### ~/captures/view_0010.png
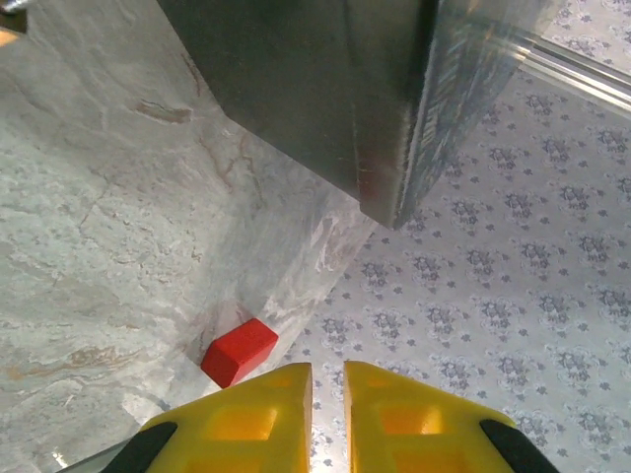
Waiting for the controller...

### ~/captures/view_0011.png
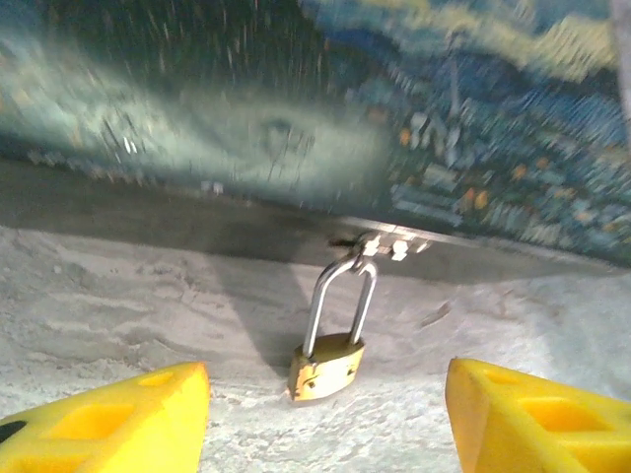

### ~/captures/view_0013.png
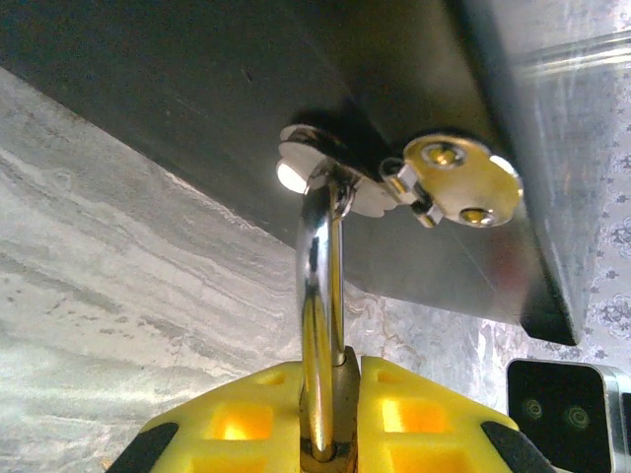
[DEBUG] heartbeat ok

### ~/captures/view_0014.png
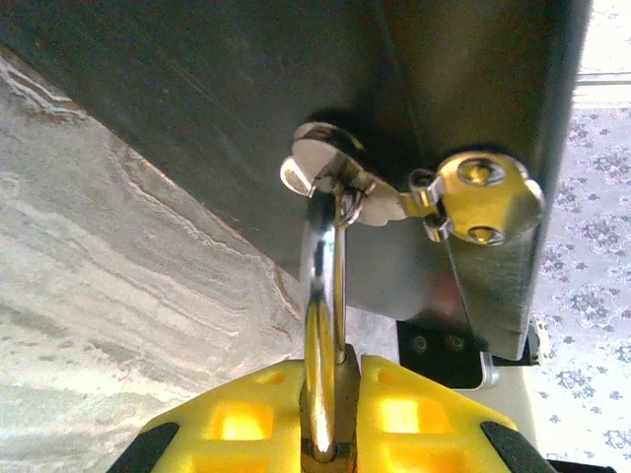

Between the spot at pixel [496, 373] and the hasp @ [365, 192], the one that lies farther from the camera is the spot at pixel [496, 373].
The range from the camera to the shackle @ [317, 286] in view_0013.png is 6 centimeters.
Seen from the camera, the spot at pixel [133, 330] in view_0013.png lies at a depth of 10 centimeters.
